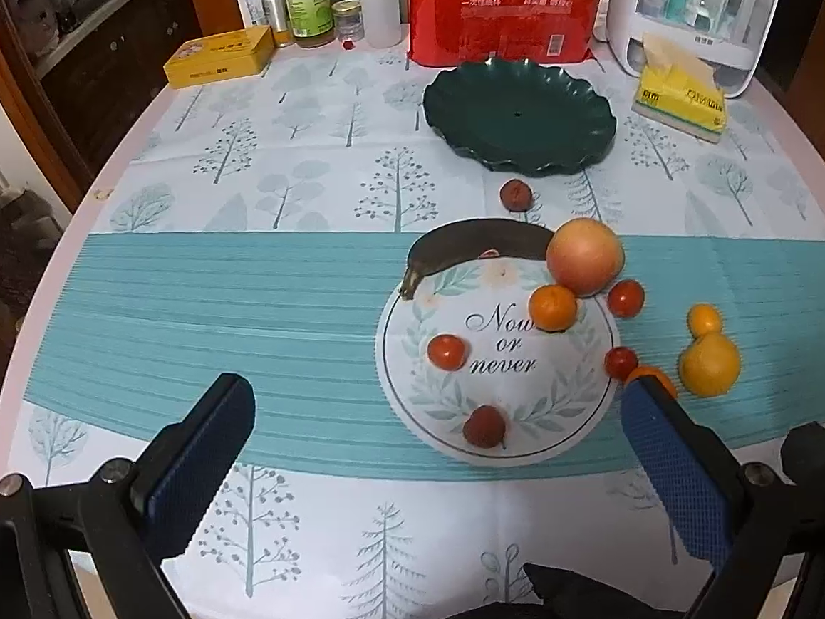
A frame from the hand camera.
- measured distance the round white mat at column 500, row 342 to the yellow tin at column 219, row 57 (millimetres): 614
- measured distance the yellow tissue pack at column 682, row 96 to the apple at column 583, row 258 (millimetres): 349
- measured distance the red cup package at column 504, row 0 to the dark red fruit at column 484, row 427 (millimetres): 522
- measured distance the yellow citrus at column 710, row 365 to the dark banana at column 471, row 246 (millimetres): 228
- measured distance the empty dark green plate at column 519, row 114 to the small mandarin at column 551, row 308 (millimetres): 296
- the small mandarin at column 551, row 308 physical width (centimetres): 4.1
